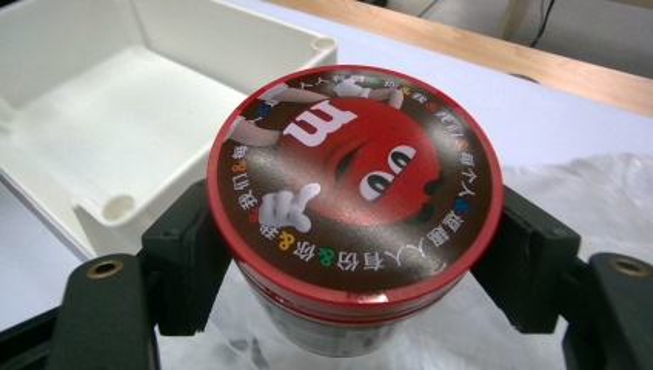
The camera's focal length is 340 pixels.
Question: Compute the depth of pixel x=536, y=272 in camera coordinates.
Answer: 2.8 in.

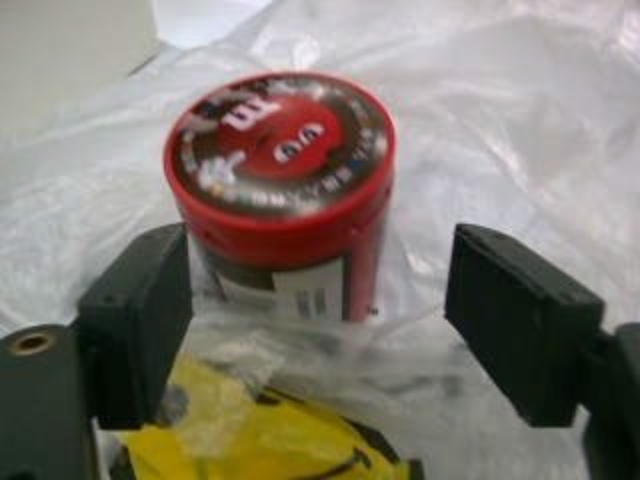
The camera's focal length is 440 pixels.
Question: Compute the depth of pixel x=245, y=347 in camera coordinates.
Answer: 4.9 in.

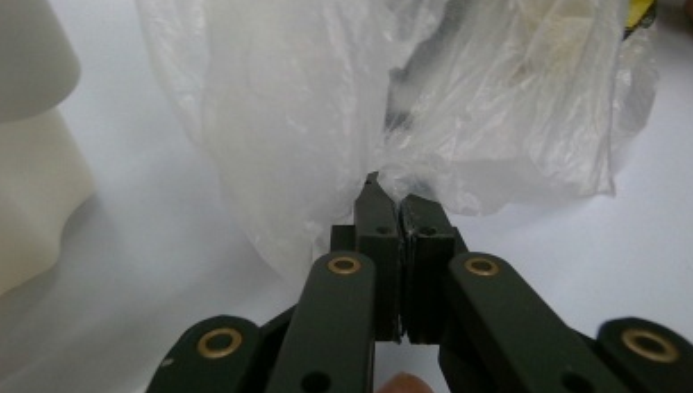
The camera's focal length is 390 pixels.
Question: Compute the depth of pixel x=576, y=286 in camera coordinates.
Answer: 4.7 in.

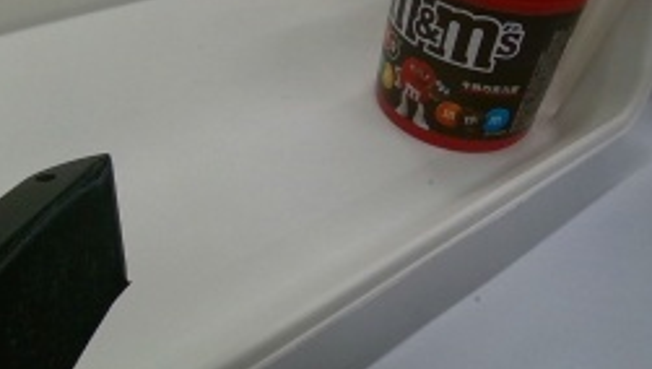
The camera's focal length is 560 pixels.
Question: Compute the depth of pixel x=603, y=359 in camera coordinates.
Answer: 6.2 in.

